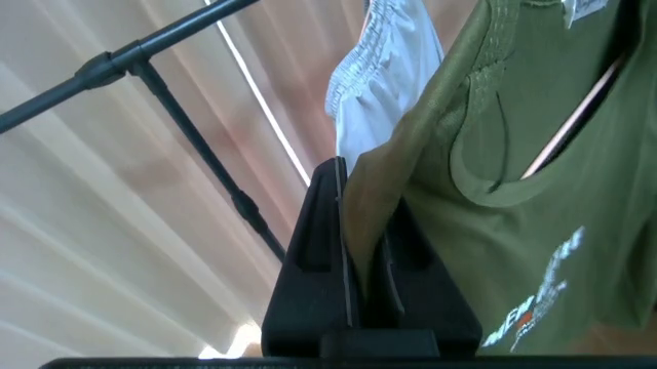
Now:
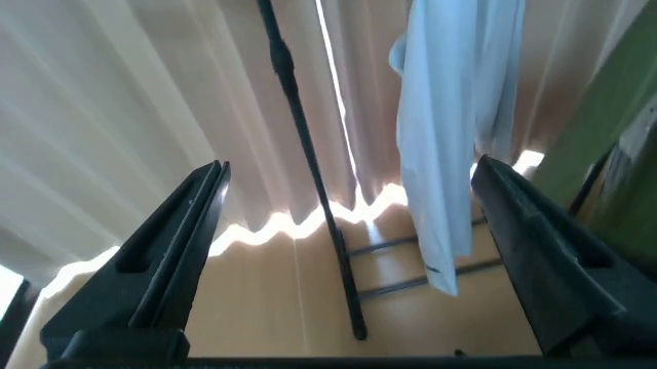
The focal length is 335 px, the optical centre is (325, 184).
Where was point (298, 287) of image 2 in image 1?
out of view
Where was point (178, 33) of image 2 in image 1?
[156, 177]
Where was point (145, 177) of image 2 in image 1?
[147, 306]
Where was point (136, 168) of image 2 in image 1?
[137, 299]
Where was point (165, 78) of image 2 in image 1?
[151, 216]
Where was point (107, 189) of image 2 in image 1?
[112, 324]
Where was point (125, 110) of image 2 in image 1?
[119, 250]
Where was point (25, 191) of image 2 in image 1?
[32, 345]
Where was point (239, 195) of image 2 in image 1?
[242, 301]
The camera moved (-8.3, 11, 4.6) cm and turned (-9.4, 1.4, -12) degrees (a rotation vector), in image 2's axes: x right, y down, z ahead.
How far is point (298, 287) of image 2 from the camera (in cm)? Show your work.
Match in image 1: out of view, so can't triangulate
Depth ≈ 115.4 cm
